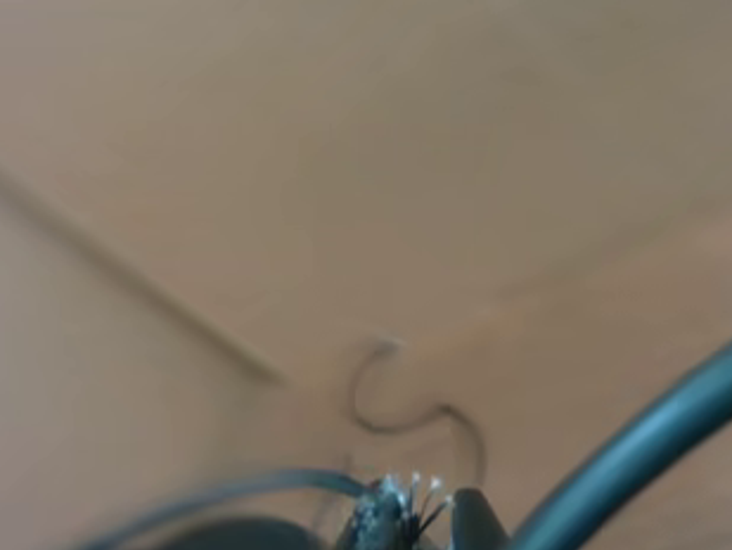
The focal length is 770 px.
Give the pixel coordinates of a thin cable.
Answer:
[167,515]

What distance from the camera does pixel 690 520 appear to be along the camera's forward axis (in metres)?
0.489

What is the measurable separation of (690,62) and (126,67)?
52.3 centimetres

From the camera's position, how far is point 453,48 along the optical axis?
2.016ft

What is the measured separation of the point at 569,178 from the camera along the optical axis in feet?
2.213

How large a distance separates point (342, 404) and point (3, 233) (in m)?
0.484

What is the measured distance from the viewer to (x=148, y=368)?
110.0cm

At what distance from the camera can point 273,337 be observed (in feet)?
3.499

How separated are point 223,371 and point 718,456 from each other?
0.796 metres

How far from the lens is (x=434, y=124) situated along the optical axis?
683 mm

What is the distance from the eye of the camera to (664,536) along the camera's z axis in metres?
0.499

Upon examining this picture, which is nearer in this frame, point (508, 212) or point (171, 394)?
point (508, 212)

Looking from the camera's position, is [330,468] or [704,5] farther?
[330,468]

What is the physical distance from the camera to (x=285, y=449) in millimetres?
1021

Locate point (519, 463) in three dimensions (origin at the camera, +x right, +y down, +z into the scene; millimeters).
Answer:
(132, 160, 653)

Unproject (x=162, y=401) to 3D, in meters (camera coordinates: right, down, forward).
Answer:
(-0.277, 0.173, 1.100)

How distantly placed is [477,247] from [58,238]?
0.591 metres

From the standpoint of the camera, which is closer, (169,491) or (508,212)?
(508,212)
